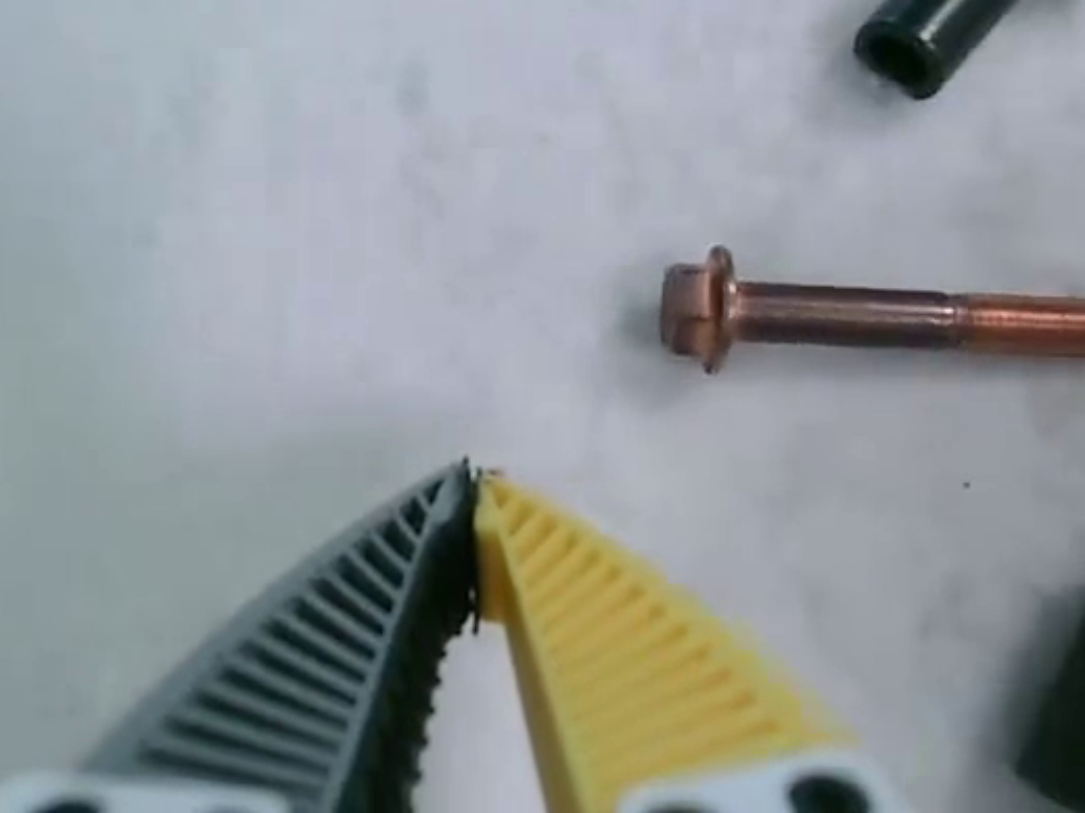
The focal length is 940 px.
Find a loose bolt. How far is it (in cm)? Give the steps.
Pixel: (891, 320)
Endpoints: (661, 311), (1076, 297)
Size in pixels = √((1076 − 661)² + (311 − 297)²) = 415 px
True size ≈ 6.7 cm
Distance from the camera = focal length × true size / size in pixels = 940 × 6.7 / 415 = 15.2 cm
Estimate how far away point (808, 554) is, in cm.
14.9
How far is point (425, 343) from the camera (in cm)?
16.6
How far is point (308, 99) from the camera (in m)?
0.184
